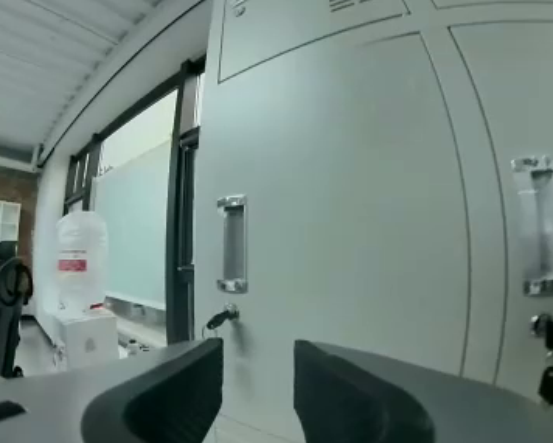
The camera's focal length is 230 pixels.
Q: Depth estimate for the point at column 115, row 42, please.
A) 31 in B) 16 in C) 58 in D) 111 in
A: C
Q: What is the distance between the point at column 449, row 334 and the point at column 420, row 182, measured point to point?
A) 3 in B) 5 in
A: B
Q: Let me know the depth of the point at column 351, row 261.
A) 8 in B) 12 in C) 19 in
A: A
Q: Is distance camera to the point at column 449, row 334 smaller than 4 in?
A) No B) Yes
A: A
